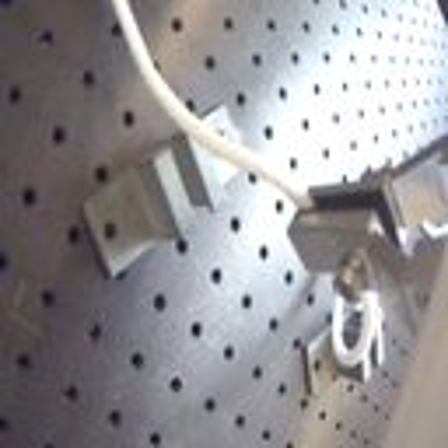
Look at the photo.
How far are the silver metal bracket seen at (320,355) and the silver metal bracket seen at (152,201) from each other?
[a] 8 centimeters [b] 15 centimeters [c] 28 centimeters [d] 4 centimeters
b
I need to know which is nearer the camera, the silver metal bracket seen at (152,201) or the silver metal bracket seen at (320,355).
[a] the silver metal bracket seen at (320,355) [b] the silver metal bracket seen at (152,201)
b
